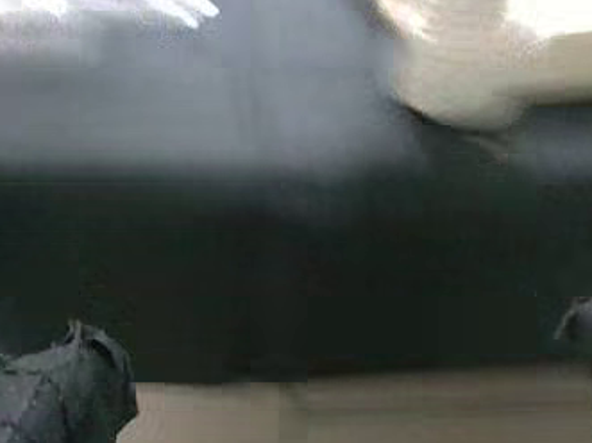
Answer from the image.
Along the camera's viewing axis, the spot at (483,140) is 0.312 m out.
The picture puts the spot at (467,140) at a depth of 0.312 m.
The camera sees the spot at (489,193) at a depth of 0.287 m.
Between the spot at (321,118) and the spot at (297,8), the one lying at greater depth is the spot at (297,8).
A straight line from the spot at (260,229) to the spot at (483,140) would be 0.109 m long.
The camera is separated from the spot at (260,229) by 0.270 m.
